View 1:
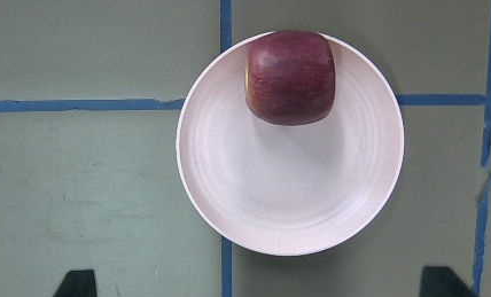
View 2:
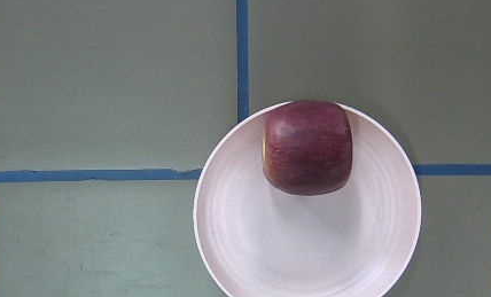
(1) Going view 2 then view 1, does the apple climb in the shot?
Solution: yes
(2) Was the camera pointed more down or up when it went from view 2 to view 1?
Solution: down
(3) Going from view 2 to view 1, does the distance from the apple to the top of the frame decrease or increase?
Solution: decrease
